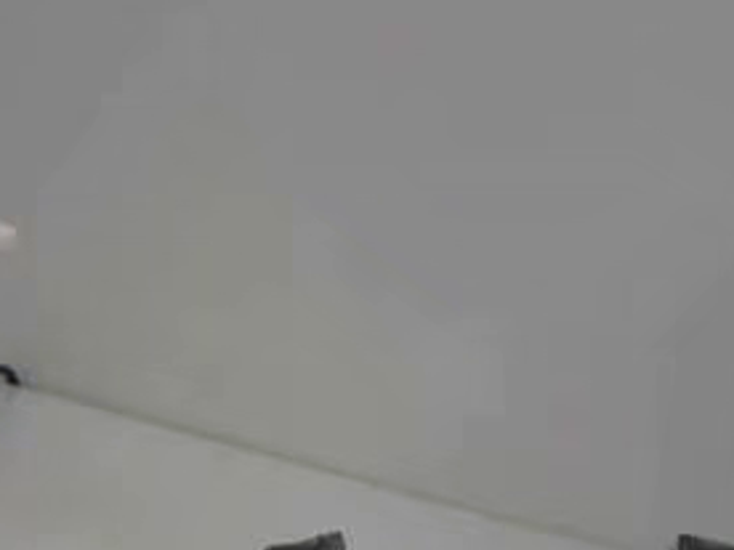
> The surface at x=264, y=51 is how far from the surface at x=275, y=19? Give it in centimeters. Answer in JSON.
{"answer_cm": 2.0}
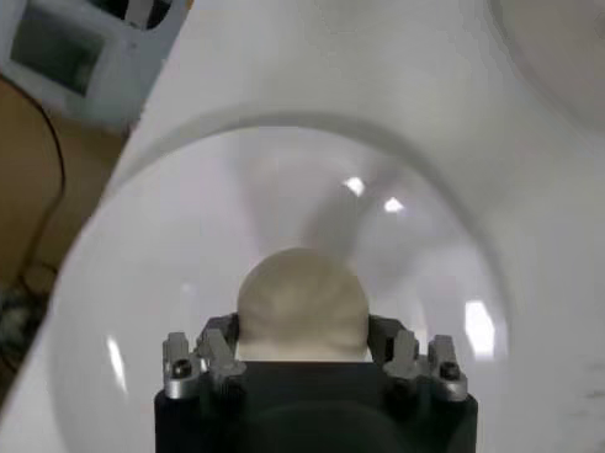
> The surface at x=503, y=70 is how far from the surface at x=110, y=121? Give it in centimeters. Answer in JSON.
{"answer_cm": 73.2}
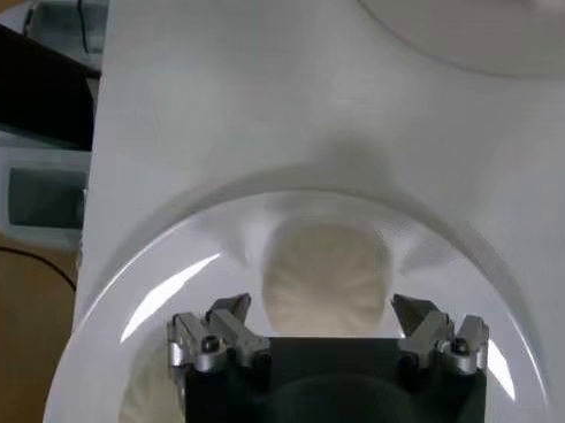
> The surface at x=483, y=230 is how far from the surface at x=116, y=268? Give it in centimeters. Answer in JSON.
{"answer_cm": 26.3}
